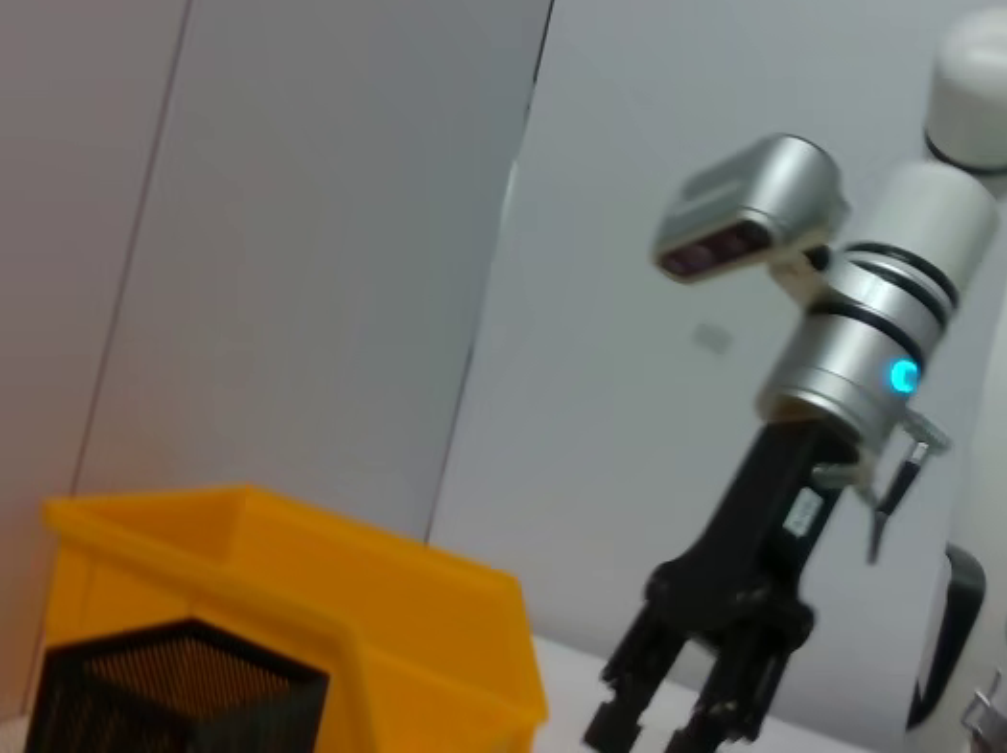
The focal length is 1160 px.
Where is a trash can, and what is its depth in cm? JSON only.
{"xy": [288, 602], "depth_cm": 49.1}
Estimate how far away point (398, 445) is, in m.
0.890
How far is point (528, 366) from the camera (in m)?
0.956
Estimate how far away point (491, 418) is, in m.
0.961
